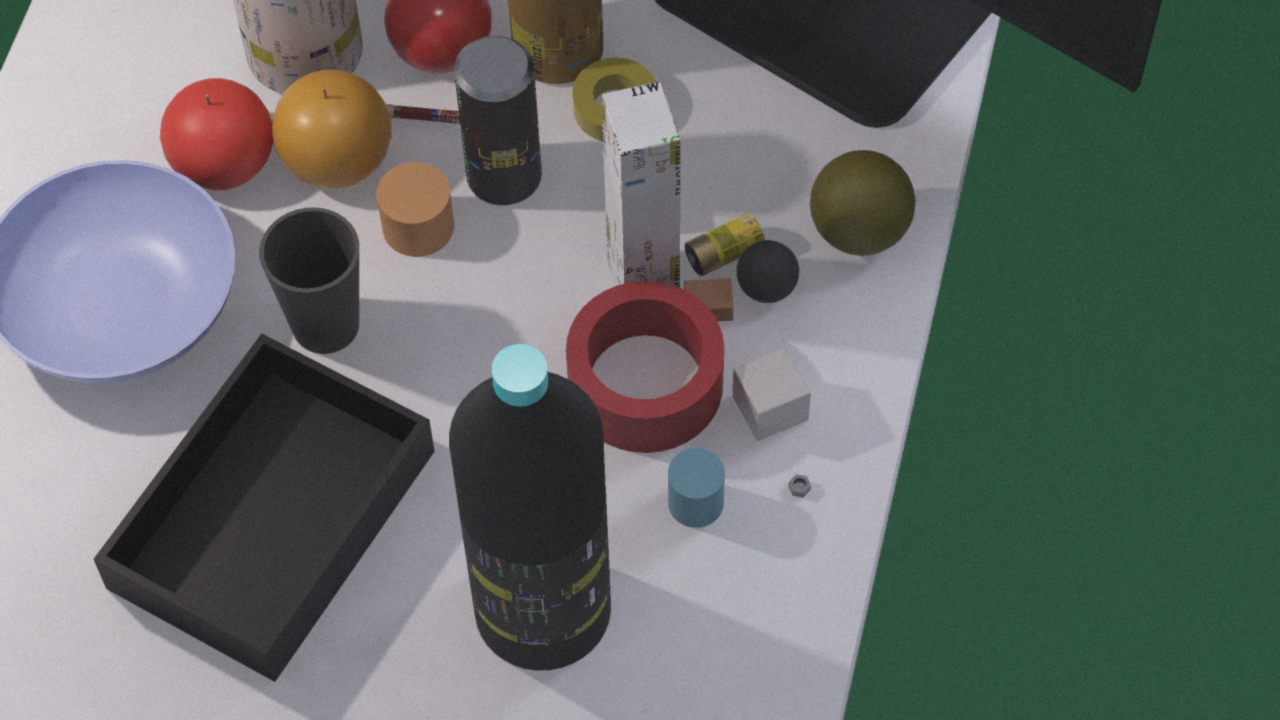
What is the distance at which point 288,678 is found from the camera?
171.1 centimetres

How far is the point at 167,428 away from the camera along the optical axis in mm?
1801

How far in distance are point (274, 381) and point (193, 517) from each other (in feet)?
0.37

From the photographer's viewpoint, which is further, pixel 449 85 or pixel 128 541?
pixel 449 85

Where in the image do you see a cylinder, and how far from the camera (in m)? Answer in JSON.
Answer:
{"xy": [415, 209], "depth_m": 1.835}

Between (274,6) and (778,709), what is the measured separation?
1.925 feet

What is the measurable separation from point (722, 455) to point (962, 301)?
1.14 meters

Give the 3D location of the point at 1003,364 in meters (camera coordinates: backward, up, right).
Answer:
(-2.846, -0.005, 0.383)

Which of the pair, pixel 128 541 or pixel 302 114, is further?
pixel 302 114

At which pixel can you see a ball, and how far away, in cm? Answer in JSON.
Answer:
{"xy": [862, 202], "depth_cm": 180.6}

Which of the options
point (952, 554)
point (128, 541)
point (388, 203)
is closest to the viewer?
point (128, 541)

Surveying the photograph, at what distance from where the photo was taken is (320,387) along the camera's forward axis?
1.79 m

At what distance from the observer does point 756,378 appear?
69.77 inches

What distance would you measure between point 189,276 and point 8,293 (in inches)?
4.79

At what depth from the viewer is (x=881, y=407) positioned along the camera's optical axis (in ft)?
5.92

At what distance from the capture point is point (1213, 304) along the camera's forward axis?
2881mm

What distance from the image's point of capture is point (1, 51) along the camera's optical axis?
120.55 inches

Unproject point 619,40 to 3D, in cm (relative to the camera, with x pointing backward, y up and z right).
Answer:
(-195.7, 23.2, -1.5)

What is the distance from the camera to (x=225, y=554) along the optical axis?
1751 millimetres
